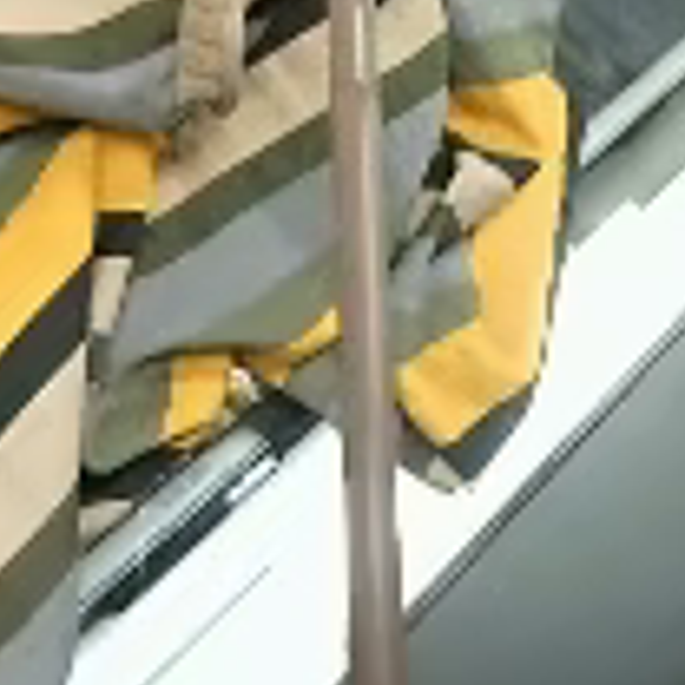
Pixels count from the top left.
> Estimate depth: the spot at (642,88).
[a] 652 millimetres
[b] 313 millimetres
[a]
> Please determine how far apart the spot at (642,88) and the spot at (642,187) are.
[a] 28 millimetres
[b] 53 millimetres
[b]
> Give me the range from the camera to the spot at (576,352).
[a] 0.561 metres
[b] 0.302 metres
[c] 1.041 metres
[a]
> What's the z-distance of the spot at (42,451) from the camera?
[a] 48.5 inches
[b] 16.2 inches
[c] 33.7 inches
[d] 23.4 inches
[b]
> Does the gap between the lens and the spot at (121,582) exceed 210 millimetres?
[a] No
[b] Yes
[b]
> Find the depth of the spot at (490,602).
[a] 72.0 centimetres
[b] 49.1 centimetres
[b]
